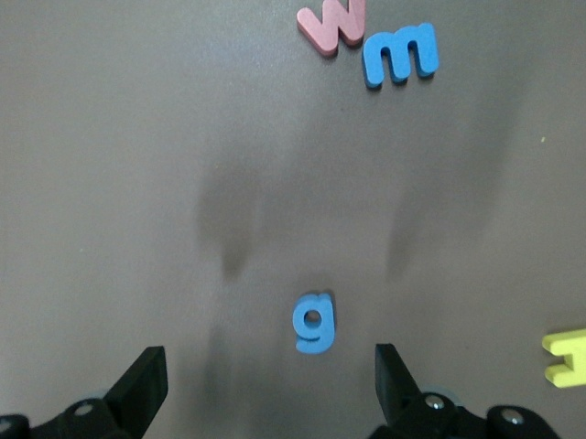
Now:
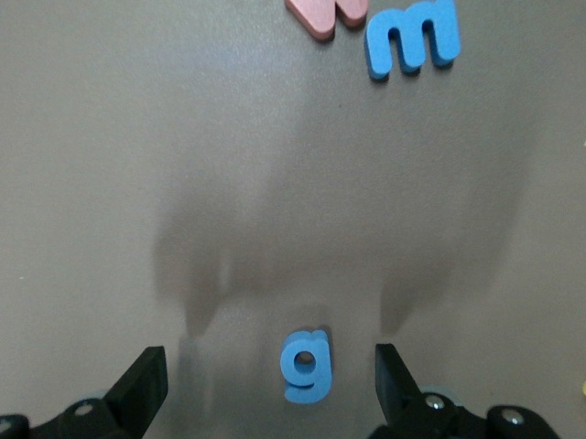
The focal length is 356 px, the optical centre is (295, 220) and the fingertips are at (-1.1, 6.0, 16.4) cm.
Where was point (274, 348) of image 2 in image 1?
[287, 308]
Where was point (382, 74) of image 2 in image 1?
[376, 84]
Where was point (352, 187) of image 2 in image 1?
[352, 175]
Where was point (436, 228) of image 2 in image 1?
[422, 209]
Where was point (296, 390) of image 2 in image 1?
[305, 342]
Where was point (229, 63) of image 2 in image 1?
[252, 75]
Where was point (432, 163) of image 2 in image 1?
[417, 156]
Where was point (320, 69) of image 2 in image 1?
[325, 79]
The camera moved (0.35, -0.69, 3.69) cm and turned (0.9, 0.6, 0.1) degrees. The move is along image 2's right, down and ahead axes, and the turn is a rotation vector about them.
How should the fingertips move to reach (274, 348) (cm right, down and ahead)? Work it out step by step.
In image 1: (287, 308)
Lens distortion: small
Without the rotation = (287, 308) rotated by (-0.9, -0.6, -0.1) degrees = (283, 314)
Parallax in y = 314 - 348 = -34 px
Pixels from centre = 314 - 220 = 94 px
Depth = (focal length · move down - pixels from centre · move ahead) / parallax = (356 · (-0.69) - 94 · 3.69) / (-34) = (-245.64 - 346.86) / (-34) = -592.5 / (-34) = 17.4 cm
Right of the camera = (x - centre x) · depth / focal length = (274 - 295) · 17.4 / 356 = -1.0 cm
Down from the camera = (y - centre y) · depth / focal length = (348 - 220) · 17.4 / 356 = 6.3 cm
Offset = (right, down, depth) - fingertips = (-1.0, 6.3, 17.4) - (-1.1, 6.0, 16.4) = (0.1, 0.3, 1.0) cm
If I closed now, would that point be between the fingertips? maybe
